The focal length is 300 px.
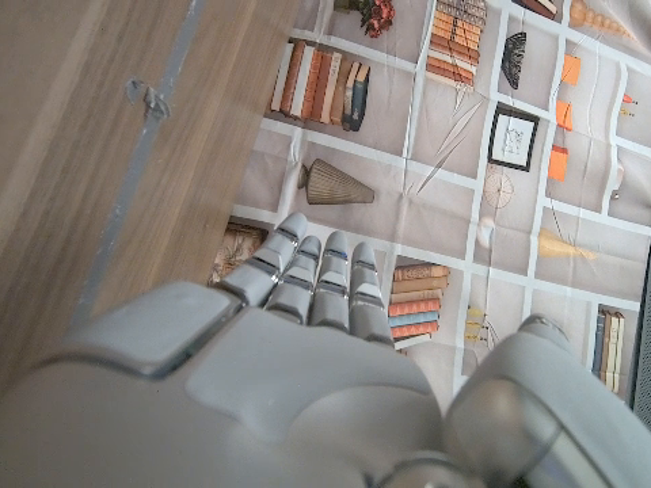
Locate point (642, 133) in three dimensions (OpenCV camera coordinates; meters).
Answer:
(0.708, -0.231, 0.580)

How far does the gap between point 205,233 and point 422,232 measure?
0.356m

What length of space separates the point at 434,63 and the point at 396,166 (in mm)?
206

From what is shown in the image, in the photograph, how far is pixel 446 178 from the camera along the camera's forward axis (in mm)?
551

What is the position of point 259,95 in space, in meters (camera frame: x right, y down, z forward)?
(-0.096, -0.211, 0.494)

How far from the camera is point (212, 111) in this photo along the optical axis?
35.8cm

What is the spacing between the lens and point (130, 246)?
0.282 meters

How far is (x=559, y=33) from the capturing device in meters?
0.584

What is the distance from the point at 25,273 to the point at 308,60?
0.501m

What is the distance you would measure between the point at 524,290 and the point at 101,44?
0.655m

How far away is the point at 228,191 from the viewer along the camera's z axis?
18.88 inches

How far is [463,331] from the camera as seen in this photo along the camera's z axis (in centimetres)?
53.3

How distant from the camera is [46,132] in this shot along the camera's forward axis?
0.183 metres

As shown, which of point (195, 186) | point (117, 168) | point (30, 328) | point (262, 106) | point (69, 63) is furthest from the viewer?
point (262, 106)

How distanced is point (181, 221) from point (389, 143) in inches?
14.50

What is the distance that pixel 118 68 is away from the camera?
21.7 cm

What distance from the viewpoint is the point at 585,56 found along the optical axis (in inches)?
22.96

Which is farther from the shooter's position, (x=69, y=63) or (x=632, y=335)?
(x=632, y=335)

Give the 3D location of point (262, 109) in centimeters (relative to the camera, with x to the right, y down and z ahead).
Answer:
(-9.8, -20.4, 52.5)

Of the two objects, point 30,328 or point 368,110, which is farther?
point 368,110

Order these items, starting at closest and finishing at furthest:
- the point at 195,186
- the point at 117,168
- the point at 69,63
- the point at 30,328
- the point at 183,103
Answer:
1. the point at 69,63
2. the point at 30,328
3. the point at 117,168
4. the point at 183,103
5. the point at 195,186

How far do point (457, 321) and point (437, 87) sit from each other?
41.8 centimetres

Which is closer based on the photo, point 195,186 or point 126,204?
point 126,204
